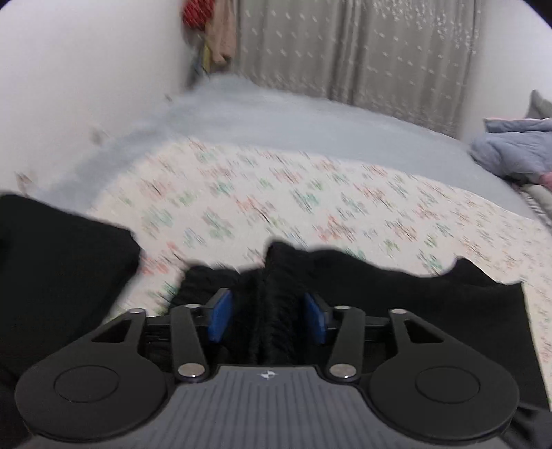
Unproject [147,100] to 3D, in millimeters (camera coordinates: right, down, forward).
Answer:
(-794, -891, 1371)

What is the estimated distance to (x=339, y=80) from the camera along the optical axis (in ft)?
5.720

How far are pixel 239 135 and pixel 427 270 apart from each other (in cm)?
48.0

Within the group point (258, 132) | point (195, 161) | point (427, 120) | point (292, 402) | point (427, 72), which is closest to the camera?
point (292, 402)

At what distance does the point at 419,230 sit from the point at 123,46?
5.293 ft

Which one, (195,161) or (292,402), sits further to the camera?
(195,161)

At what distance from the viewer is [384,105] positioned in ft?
6.018

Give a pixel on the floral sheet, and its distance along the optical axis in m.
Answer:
(310, 200), 0.372 m

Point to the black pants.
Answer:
[396, 303]

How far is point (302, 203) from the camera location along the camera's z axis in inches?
14.32

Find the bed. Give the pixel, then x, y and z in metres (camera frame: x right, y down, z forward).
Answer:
(276, 117), at (0.024, -0.357, 0.714)

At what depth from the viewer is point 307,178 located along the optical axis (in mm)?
424

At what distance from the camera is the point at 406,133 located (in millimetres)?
846

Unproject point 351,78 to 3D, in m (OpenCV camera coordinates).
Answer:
(0.679, -1.285, 1.721)

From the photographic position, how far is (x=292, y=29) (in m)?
1.544

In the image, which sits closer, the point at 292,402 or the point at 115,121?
the point at 292,402

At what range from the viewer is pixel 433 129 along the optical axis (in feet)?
6.060

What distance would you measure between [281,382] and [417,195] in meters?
0.482

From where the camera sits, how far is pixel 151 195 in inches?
13.63

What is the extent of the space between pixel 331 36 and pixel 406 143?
150.5cm
